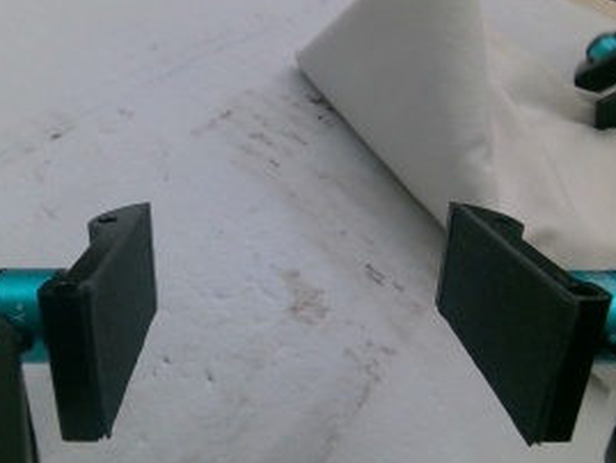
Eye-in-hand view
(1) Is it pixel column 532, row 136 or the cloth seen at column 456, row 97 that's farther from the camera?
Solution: Pixel column 532, row 136.
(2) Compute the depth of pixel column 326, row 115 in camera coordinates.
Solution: About 246 mm.
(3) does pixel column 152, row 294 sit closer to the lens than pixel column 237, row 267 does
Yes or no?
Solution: Yes.
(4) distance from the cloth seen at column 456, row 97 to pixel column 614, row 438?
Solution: About 138 mm.
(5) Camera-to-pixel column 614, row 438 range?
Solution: About 77 mm.
